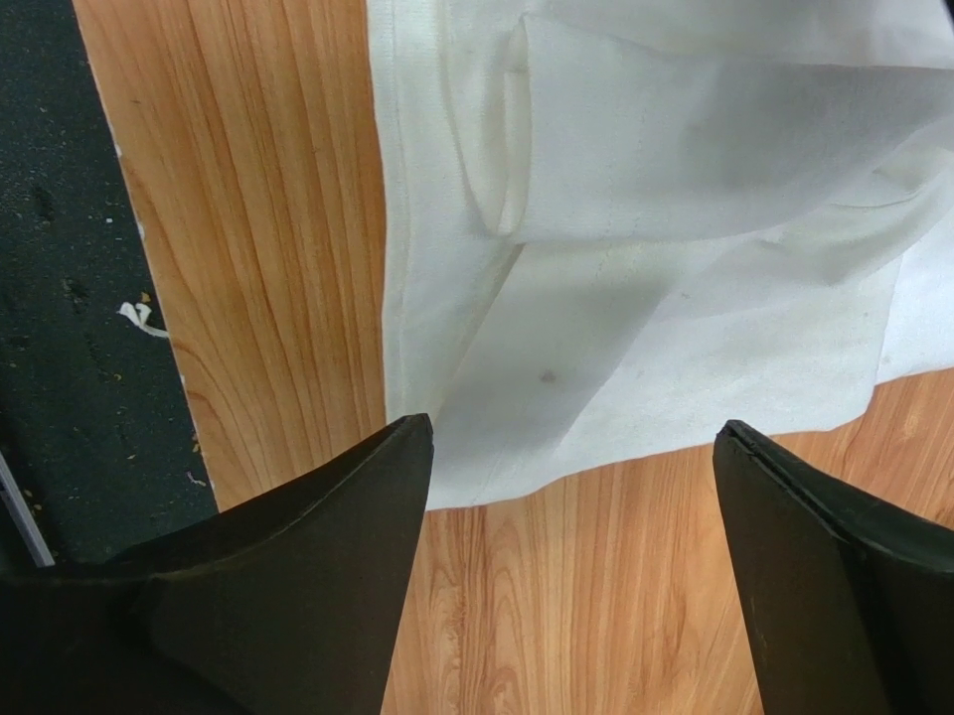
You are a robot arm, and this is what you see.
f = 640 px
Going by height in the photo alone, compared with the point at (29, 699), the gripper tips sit higher.
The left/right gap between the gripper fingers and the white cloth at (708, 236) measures 0.032 m right.
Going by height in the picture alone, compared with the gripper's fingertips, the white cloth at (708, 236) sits higher.
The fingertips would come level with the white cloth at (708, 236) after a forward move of 0.035 m.
